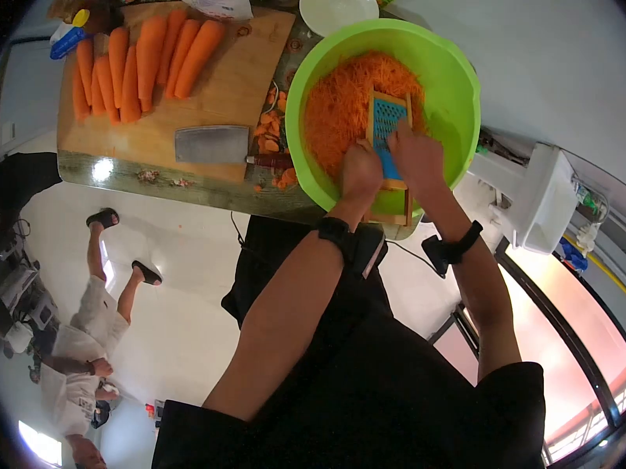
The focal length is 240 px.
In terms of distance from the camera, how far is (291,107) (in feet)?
1.074

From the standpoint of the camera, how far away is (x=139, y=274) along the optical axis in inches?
60.21

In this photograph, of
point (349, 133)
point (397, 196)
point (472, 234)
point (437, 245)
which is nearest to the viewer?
point (472, 234)

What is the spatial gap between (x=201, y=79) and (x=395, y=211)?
1.642 ft

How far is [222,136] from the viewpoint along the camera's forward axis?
46.9 centimetres

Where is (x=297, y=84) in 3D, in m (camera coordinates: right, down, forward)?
(-0.025, -0.223, 0.309)

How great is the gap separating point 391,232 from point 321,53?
53.6cm

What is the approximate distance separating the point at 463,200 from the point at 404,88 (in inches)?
78.43

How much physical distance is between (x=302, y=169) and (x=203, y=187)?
0.313 m

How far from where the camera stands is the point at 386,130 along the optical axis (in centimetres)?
43.6

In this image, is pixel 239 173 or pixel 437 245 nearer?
pixel 437 245

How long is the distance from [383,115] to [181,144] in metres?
0.452

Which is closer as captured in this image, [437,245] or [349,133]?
[437,245]

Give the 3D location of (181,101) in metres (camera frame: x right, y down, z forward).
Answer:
(-0.290, -0.286, 0.408)

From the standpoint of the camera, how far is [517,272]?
5.488ft

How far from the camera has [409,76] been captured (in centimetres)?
42.0

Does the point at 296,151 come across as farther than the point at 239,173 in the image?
No

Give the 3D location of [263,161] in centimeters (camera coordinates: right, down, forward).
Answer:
(-10.9, -16.0, 50.6)

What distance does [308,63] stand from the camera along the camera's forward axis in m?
0.290

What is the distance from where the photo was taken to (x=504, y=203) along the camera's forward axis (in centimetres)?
172.2

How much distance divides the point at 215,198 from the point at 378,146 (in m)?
0.407

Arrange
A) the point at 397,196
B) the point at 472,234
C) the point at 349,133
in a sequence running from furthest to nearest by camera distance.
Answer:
the point at 397,196 > the point at 349,133 > the point at 472,234

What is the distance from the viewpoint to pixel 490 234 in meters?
2.030
